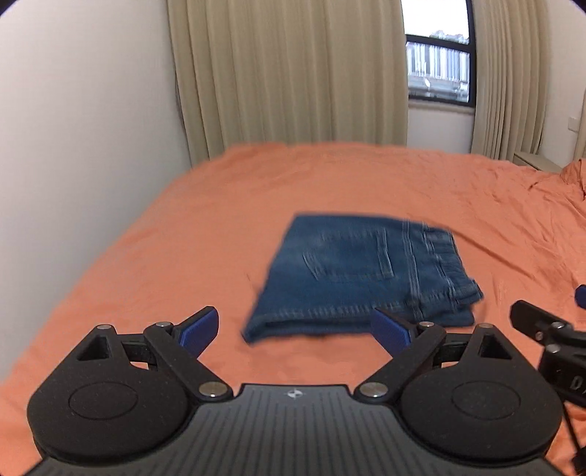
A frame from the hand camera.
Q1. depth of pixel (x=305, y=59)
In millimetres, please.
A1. Roughly 1327 millimetres

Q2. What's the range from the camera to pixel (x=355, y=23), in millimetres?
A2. Roughly 1185 millimetres

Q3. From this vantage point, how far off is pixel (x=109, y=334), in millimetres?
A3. Roughly 81 millimetres

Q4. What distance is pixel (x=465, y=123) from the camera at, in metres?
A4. Roughly 1.535 metres

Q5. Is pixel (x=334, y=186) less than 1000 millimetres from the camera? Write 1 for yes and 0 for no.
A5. 1

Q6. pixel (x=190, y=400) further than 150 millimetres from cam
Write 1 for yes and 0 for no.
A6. 0

